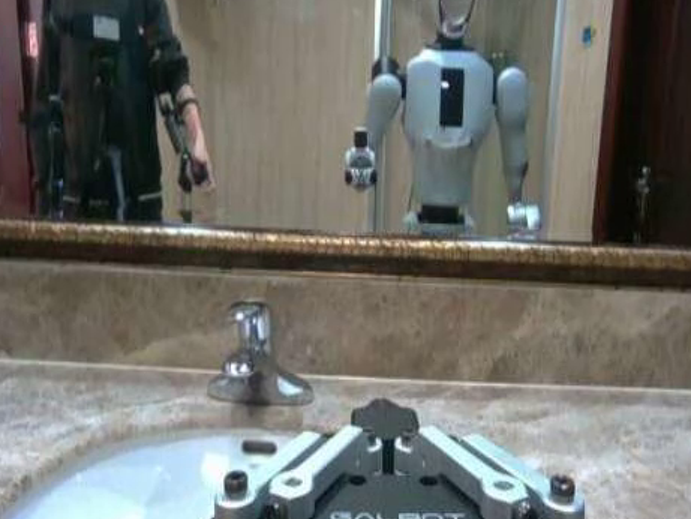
Determine the distance from the faucet at <254, 362> to the spot at <93, 89>.
a: 86.1 centimetres b: 40.9 centimetres
a
The spot at <245, 150> nearer to the lens than the spot at <462, 414>?
a: Yes b: No
b
What's the z-distance of the faucet at <254, 362> from the camera?
a: 110.9 centimetres b: 61.9 centimetres c: 198.7 centimetres d: 34.6 centimetres
b
i need the depth for the spot at <93, 89>
a: 82.8 centimetres b: 119.6 centimetres c: 57.4 centimetres d: 172.7 centimetres
b
